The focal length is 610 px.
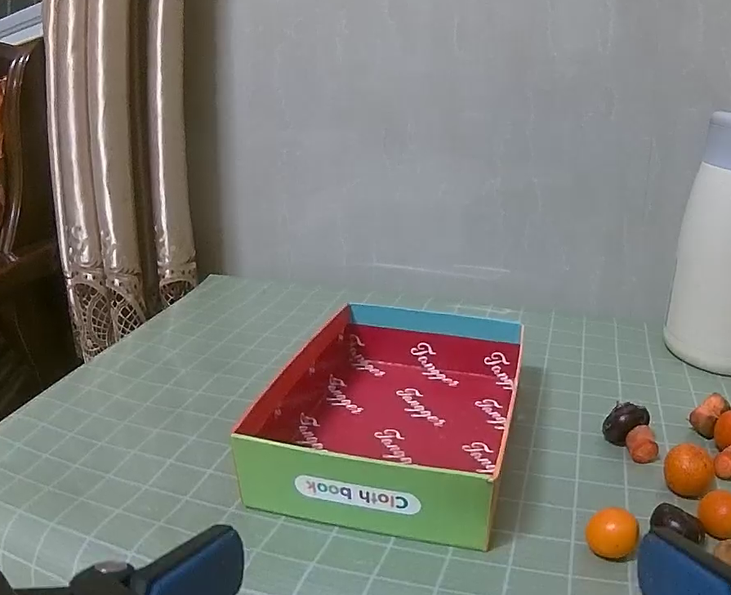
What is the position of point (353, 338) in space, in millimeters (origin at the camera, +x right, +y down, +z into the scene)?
(-12, 39, 575)

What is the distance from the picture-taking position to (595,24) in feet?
2.058

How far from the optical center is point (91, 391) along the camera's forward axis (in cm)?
54.2

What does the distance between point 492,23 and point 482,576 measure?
0.610m

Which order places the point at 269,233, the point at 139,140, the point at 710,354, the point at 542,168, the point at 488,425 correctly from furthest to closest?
the point at 269,233
the point at 139,140
the point at 542,168
the point at 710,354
the point at 488,425

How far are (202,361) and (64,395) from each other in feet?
0.473

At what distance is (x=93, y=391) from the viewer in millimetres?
538

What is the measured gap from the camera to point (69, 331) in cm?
88.2

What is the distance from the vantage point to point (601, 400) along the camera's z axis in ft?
1.668

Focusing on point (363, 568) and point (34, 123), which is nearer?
point (363, 568)

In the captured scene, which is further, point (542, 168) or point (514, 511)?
point (542, 168)

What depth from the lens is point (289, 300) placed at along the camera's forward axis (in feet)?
2.487

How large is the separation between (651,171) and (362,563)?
1.836 ft

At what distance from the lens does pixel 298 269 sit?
86.1 centimetres

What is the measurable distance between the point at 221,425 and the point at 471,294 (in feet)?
1.333

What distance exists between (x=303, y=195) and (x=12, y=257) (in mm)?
440

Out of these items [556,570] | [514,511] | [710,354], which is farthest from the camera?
[710,354]

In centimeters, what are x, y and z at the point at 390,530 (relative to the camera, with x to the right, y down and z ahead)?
(1.3, 14.0, 35.0)

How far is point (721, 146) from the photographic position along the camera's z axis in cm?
50.4

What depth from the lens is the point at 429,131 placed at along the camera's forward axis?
0.738 m

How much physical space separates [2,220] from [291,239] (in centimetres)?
45.8

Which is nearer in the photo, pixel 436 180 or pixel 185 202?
pixel 436 180

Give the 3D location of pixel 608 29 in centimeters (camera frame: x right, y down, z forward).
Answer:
(26.7, -32.2, 62.3)
